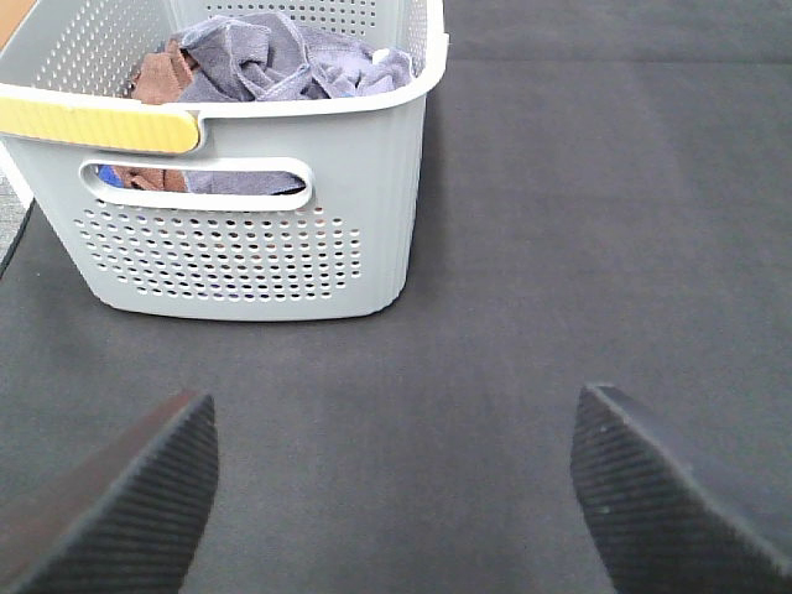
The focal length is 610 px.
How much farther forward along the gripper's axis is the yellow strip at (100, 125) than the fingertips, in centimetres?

19.4 cm.

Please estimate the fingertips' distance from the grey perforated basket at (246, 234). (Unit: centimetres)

25.7 cm.

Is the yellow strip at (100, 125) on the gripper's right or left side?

Left.

